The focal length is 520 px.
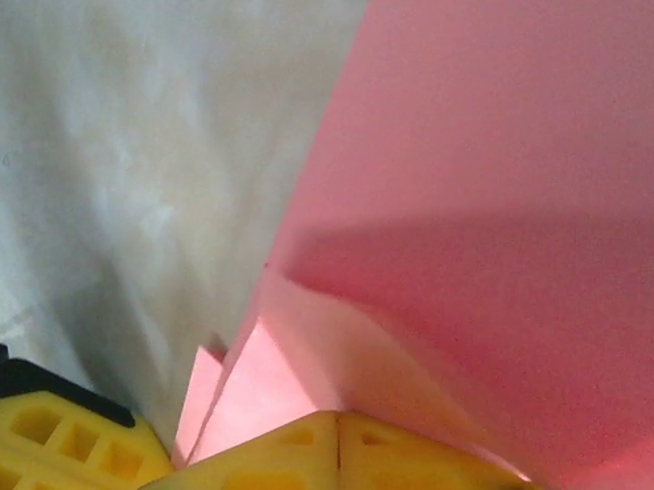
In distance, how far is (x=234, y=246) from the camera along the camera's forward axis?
105 millimetres

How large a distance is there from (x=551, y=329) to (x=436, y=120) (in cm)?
3.1

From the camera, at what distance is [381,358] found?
85mm

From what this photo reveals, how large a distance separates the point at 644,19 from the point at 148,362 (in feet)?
0.441

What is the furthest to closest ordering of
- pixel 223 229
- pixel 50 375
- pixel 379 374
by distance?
1. pixel 50 375
2. pixel 223 229
3. pixel 379 374

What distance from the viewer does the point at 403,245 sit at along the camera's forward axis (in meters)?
0.077

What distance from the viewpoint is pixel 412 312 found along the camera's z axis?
0.078 m

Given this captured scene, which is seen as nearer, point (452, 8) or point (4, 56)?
point (452, 8)

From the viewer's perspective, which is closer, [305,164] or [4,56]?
[305,164]

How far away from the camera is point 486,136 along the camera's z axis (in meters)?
0.065

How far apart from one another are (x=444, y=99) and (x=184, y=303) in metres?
0.081

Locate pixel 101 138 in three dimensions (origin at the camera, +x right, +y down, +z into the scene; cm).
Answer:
(-5.8, -2.7, 13.3)

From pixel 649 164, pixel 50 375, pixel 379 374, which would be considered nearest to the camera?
pixel 649 164

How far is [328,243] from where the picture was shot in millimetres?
87

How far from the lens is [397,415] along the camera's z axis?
8.5cm

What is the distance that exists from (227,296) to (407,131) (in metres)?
0.057

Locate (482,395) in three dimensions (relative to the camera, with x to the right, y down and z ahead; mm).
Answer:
(22, 21, 73)

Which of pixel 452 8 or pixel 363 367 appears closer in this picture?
pixel 452 8

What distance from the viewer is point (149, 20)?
10.8cm

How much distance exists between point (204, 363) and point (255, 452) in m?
0.051

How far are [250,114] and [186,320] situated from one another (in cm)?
5.5

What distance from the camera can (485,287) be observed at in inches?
2.73

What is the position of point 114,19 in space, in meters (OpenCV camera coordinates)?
(-0.048, -0.051, 0.117)
